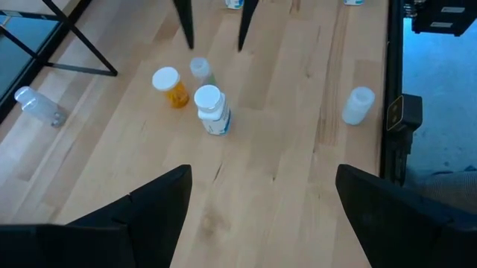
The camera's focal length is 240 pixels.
Does the orange medicine bottle at pixel (168, 84) lie to the right of the gripper in the frame? Reply YES or NO.

NO.

In the frame, are the gripper jaws left or right of the white bottle at pixel (209, 97)?

Right.

